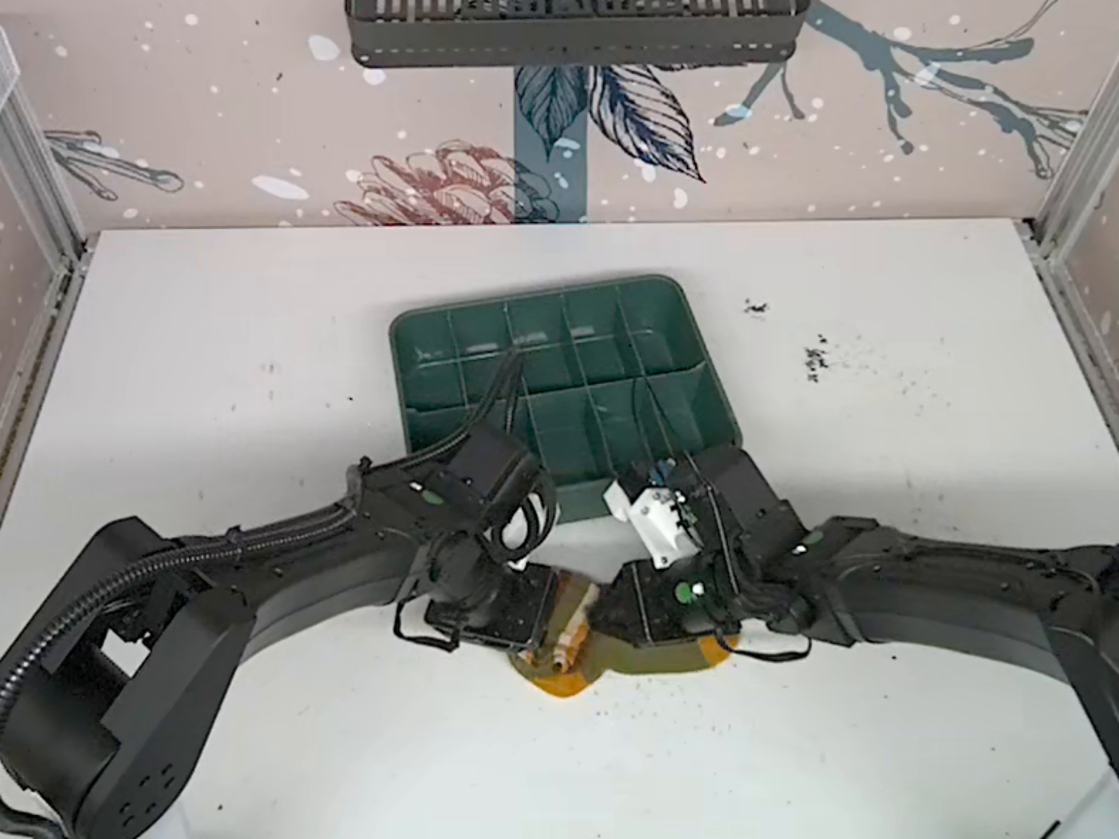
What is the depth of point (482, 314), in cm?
106.2
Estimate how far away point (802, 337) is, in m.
1.128
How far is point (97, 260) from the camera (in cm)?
122.7
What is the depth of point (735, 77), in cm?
112.1
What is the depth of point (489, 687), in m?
0.885
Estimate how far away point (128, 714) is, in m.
0.465
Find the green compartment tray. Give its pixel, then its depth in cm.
(612, 376), 110.4 cm
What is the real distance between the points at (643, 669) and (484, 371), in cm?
36.0
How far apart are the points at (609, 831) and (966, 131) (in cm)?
83.8
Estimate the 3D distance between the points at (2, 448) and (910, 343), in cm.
98.6
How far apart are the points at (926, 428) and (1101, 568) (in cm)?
56.2
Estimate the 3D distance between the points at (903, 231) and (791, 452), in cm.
37.0
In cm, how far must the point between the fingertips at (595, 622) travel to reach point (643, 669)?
5.6
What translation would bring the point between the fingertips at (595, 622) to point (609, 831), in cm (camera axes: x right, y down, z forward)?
0.4, 14.0, -8.1
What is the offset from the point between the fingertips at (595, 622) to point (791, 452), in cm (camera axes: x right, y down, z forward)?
21.1, -12.6, 15.4
